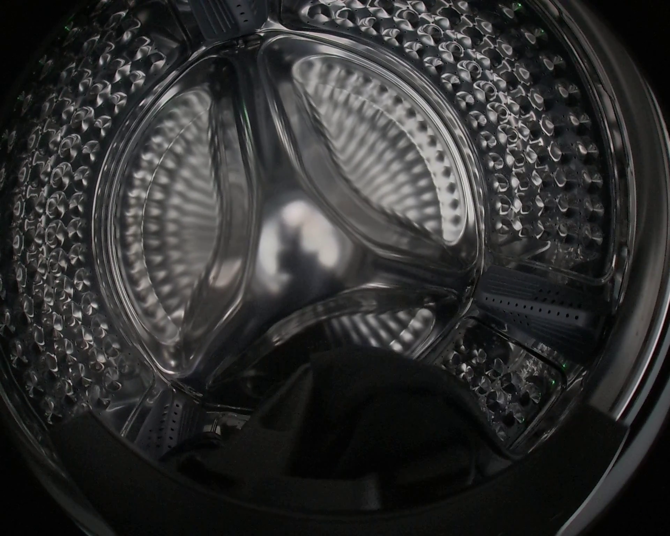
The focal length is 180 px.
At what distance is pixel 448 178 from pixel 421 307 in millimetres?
180

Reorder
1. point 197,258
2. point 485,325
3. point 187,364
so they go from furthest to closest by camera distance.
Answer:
point 485,325
point 187,364
point 197,258

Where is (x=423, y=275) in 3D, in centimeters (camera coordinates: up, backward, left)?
(-0.9, -19.7, -10.3)

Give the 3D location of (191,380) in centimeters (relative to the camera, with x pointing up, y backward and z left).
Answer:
(-13.7, -16.0, 17.3)

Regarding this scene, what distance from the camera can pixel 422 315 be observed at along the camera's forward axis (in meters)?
0.243

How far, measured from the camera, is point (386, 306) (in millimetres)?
195

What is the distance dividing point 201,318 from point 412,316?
25.6 cm

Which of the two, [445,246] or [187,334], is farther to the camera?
[445,246]

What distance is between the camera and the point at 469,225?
0.224 metres

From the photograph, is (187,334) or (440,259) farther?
(440,259)

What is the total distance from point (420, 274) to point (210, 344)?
0.239 meters

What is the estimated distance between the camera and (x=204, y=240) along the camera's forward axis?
0.134 m

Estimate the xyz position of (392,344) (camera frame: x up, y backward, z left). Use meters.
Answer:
(-0.109, -0.240, -0.083)

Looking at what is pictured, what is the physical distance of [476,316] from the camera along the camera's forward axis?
0.729 feet

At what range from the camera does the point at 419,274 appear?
193mm

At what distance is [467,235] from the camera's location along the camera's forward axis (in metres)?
0.225

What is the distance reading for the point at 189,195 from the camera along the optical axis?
122mm

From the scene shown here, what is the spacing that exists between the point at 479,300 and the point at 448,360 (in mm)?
101

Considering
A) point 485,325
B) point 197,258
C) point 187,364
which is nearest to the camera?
point 197,258

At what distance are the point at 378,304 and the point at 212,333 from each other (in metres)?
0.173

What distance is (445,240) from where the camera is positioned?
21.3 cm

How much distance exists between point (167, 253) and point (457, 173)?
1.136ft
